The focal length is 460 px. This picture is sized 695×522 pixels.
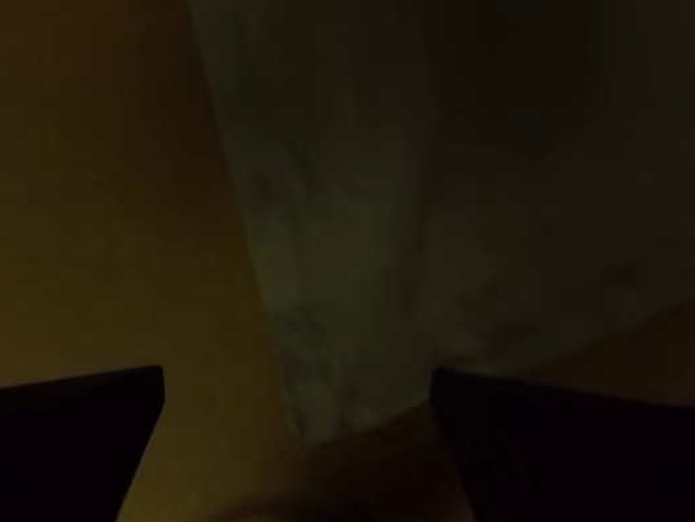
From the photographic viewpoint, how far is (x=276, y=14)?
6.34 inches

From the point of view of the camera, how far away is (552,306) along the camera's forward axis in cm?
20.7

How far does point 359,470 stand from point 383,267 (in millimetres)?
97

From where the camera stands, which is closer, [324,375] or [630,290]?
[324,375]

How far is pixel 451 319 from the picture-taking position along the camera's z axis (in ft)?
0.643

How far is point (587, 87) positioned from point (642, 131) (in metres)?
0.045

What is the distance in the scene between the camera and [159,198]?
0.538ft

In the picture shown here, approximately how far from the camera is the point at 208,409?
7.15 inches

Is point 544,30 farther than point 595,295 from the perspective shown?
No

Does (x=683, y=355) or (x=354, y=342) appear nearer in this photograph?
(x=354, y=342)

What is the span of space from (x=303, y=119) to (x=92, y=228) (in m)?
0.093

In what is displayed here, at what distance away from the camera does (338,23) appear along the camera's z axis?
6.54 inches

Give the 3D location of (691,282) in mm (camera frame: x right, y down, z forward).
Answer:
(217, 13, 230)

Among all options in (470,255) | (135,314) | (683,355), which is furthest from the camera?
(683,355)

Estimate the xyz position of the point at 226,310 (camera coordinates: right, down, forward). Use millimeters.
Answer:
(-47, 20, 176)

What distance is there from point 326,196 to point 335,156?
16mm

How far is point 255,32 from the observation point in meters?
0.161

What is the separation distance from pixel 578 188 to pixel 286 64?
5.66 inches

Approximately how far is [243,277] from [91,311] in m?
0.065

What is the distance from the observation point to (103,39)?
0.148 metres

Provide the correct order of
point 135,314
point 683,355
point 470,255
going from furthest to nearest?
1. point 683,355
2. point 470,255
3. point 135,314

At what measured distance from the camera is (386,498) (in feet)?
0.680

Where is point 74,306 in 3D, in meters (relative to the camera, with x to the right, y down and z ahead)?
(-0.110, 0.019, 0.163)
